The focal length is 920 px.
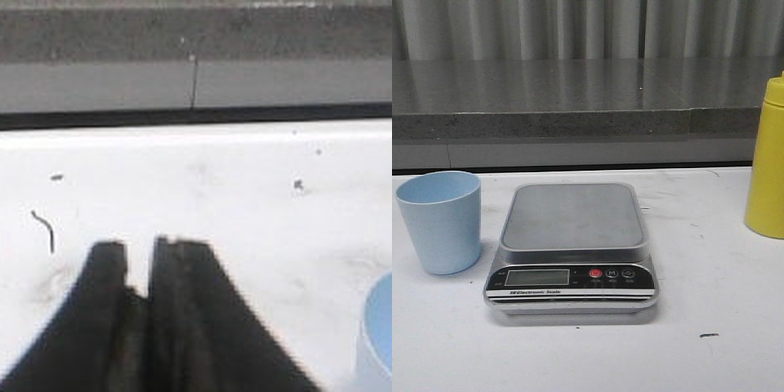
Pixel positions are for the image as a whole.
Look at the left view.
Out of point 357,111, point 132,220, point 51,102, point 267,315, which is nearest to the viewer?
point 267,315

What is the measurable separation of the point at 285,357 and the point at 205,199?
459mm

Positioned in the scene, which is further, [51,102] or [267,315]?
[51,102]

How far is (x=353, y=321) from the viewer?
1.624 feet

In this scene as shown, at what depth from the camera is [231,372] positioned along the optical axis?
0.087 meters

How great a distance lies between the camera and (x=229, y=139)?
1.945ft

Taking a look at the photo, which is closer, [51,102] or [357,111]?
[51,102]

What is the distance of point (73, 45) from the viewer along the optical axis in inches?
21.34

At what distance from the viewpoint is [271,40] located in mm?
558

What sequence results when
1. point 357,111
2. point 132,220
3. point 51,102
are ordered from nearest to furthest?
point 132,220 → point 51,102 → point 357,111

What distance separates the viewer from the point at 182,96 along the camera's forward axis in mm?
592

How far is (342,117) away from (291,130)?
0.040 m

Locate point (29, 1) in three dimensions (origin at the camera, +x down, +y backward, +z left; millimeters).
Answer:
(-113, -522, 97)

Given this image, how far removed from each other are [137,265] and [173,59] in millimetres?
134

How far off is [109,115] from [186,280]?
50.1 centimetres

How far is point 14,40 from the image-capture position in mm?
533

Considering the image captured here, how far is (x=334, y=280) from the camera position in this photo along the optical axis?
1.685 ft

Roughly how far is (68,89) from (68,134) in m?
0.030

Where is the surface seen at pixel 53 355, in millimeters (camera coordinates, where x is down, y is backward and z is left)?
(16, -92, 14)

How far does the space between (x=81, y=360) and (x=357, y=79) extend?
528 mm

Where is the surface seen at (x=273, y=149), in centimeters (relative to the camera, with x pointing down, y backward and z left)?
(-3.0, -59.0, -4.9)

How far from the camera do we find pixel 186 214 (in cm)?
54.1
